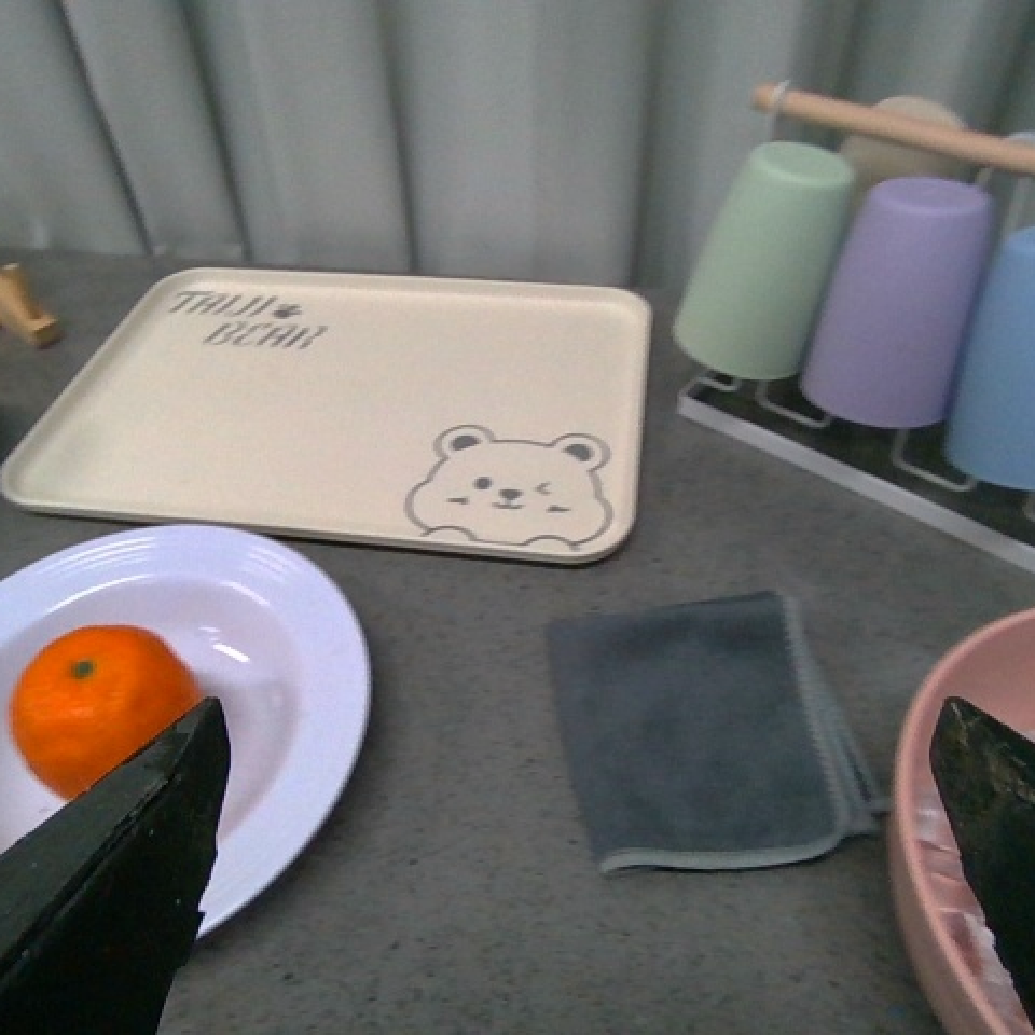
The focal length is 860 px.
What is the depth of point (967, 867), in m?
0.10
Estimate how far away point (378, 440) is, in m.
0.54
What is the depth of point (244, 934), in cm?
33.1
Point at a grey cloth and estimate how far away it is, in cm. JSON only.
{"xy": [710, 744], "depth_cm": 37.2}
